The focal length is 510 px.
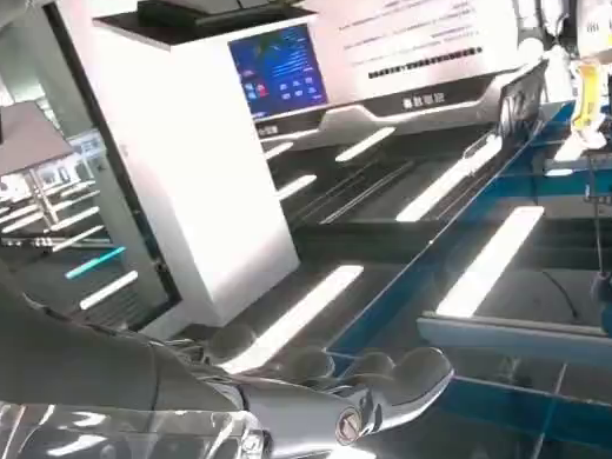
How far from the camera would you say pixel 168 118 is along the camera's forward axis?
3.35 meters

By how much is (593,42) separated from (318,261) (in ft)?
9.40

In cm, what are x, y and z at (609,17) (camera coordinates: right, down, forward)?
(91.7, -64.3, 150.9)

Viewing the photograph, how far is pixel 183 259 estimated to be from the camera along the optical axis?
361.8 cm

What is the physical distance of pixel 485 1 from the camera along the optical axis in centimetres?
586.0

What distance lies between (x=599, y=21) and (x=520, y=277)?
1887mm

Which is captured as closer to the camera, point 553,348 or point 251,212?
point 553,348

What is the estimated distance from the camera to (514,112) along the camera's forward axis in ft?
15.54

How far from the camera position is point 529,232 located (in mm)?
3239

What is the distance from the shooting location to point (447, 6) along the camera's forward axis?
6041 millimetres

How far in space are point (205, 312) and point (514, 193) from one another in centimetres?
260.3

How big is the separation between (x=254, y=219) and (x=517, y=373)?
2.21 metres

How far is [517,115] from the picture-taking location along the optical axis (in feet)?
15.78

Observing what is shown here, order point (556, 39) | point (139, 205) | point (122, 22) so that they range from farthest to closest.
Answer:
point (139, 205) > point (556, 39) > point (122, 22)

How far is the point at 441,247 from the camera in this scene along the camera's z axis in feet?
10.71

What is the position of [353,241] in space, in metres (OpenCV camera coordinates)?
(0.397, 0.103, 4.188)

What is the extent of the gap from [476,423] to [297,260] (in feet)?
7.46

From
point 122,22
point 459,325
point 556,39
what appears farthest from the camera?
point 459,325

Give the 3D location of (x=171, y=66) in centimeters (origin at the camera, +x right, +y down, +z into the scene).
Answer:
(-87.8, -106.6, 335.4)

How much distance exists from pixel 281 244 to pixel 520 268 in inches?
71.13

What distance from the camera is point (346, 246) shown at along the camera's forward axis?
4.17 meters

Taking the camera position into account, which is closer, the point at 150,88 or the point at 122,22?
the point at 122,22

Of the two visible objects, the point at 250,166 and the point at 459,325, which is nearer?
the point at 459,325
